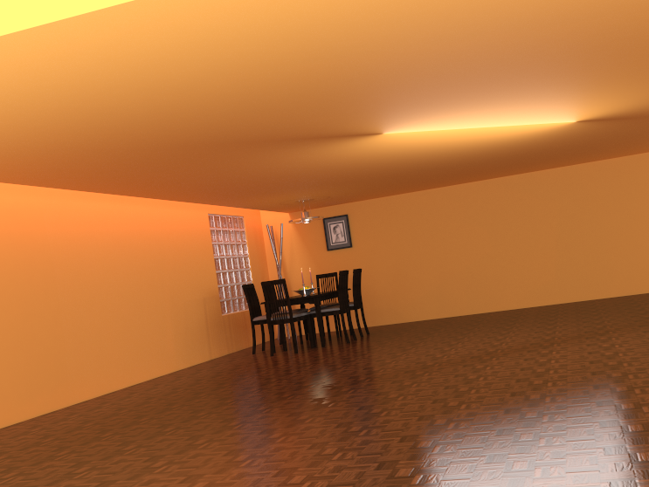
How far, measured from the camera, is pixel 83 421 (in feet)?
17.6

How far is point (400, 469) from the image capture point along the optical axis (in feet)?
9.41

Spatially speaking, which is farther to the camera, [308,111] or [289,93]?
[308,111]

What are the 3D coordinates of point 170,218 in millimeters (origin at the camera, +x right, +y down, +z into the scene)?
(-1675, -271, 8496)

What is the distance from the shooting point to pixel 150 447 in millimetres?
4054

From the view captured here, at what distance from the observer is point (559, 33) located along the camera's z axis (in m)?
3.57

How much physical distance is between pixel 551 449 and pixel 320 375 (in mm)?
3290

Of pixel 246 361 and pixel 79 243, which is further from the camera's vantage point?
pixel 246 361

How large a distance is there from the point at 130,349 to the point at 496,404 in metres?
4.44

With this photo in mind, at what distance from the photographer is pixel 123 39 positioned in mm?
2860

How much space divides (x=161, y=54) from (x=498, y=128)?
3.58m

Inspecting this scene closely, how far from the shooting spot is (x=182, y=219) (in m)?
8.76

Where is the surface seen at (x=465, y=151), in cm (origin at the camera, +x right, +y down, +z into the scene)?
(129, -84, 708)

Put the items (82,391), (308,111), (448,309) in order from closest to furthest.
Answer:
1. (308,111)
2. (82,391)
3. (448,309)

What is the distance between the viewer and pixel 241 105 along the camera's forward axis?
4.12 metres

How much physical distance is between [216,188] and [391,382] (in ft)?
9.66

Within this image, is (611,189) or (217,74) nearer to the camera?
(217,74)

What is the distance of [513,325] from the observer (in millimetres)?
7750

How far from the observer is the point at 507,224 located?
995cm

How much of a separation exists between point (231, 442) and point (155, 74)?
1.82 metres

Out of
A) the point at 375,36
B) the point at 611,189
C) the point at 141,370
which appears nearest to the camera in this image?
the point at 375,36

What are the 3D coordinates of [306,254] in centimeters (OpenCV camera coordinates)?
(-25, 15, 1078)

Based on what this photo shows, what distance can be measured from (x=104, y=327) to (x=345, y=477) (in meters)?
4.64
